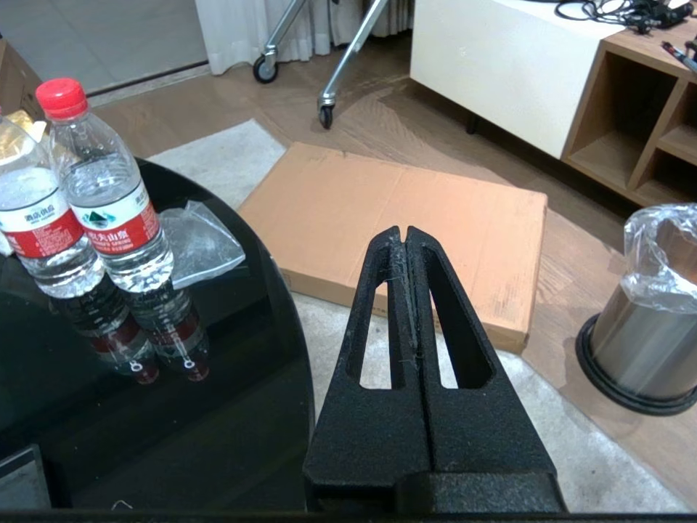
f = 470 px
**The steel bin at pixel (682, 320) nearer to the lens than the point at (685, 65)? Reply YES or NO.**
YES.

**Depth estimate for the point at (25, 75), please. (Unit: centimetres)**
136.2 cm.

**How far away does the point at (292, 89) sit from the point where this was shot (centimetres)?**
188.0 cm.

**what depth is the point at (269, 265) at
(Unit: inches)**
20.3 in.

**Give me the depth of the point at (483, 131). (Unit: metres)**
1.613 m.

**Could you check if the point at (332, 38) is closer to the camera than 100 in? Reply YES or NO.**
YES.

